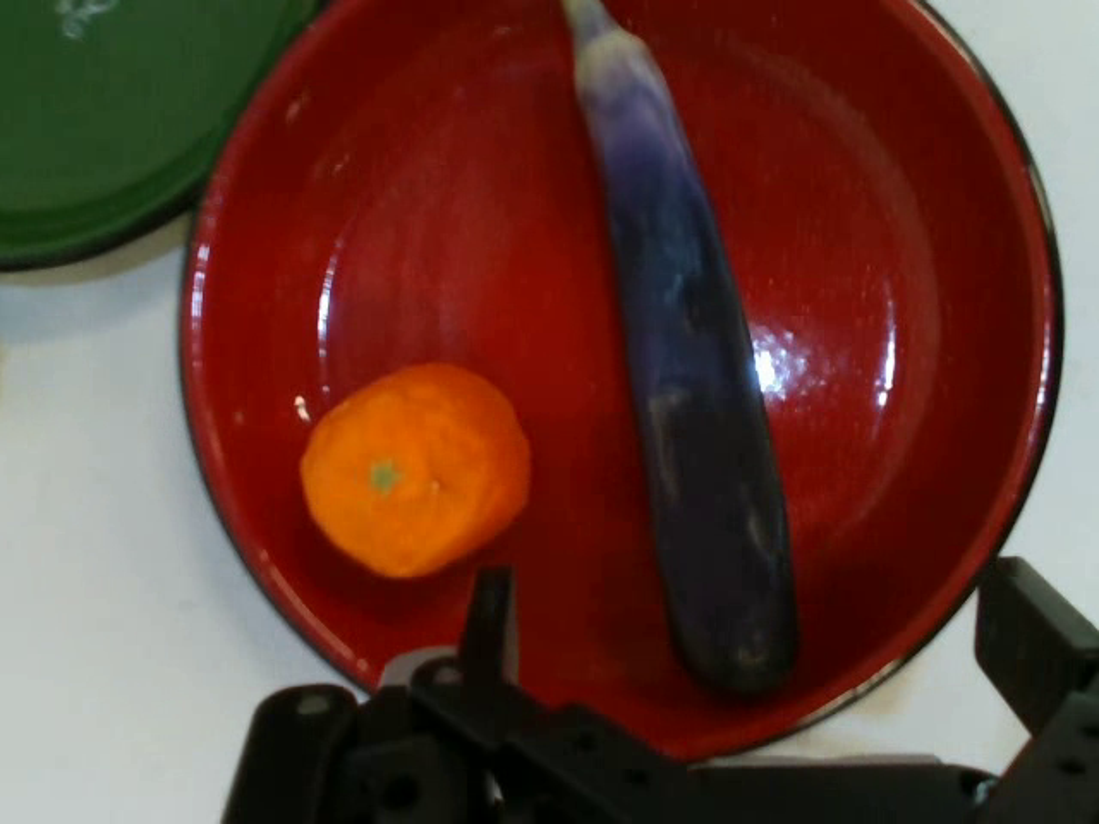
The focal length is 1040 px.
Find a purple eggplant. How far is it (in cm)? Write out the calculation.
Location: (715, 484)
Endpoints: (636, 38), (749, 691)
Size in pixels = sqrt((749 - 636)^2 + (691 - 38)^2) = 663 px
Actual size ≈ 18.5 cm
Distance from the camera = focal length * actual size / size in pixels = 1040 * 18.5 / 663 = 29.0 cm
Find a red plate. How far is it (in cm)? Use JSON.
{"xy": [402, 213], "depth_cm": 33.2}
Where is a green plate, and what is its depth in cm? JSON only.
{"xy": [124, 93], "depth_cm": 34.6}
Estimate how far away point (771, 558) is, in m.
0.28
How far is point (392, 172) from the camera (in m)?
0.33
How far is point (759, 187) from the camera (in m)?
0.32
